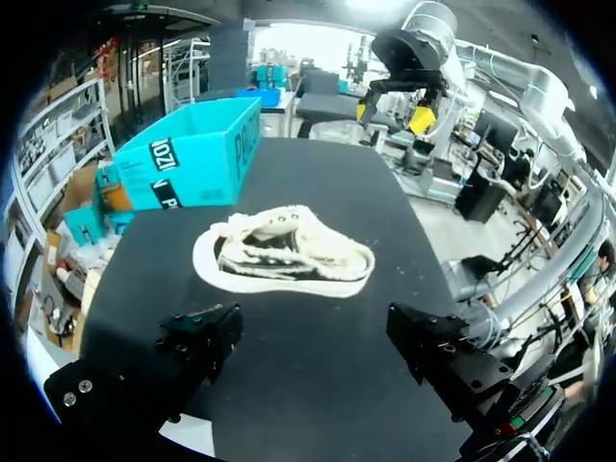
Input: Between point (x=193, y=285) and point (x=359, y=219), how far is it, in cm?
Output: 32.7 cm.
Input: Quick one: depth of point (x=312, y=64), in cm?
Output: 340.1 cm.
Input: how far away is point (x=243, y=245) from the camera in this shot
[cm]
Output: 22.8 cm.
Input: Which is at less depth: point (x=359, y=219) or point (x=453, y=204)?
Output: Point (x=359, y=219).
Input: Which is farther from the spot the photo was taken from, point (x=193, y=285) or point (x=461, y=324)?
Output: Point (x=193, y=285).
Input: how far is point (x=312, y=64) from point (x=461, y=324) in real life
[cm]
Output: 519.1 cm.
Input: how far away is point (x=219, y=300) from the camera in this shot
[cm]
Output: 25.9 cm.
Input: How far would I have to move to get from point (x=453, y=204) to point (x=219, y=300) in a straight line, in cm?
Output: 237.4 cm.
